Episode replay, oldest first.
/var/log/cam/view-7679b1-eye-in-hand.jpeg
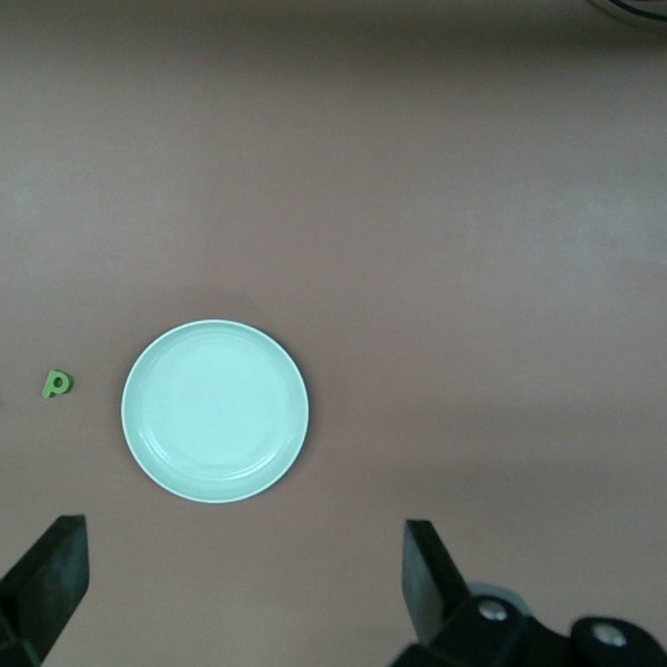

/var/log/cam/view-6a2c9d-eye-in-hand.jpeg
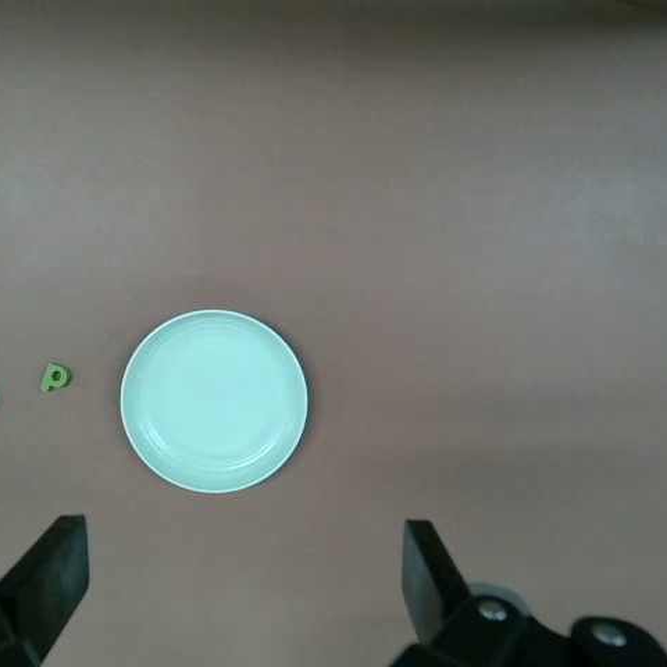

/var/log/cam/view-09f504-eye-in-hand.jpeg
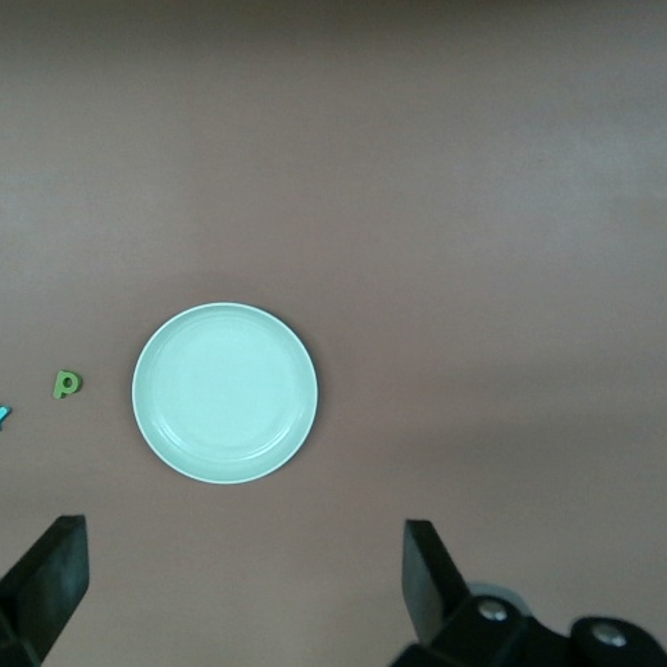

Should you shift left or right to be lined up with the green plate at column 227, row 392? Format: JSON {"estimate": "left"}
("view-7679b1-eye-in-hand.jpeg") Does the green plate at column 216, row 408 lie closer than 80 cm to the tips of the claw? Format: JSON {"estimate": true}
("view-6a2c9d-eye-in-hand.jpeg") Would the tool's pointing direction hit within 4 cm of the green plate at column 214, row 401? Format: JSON {"estimate": false}
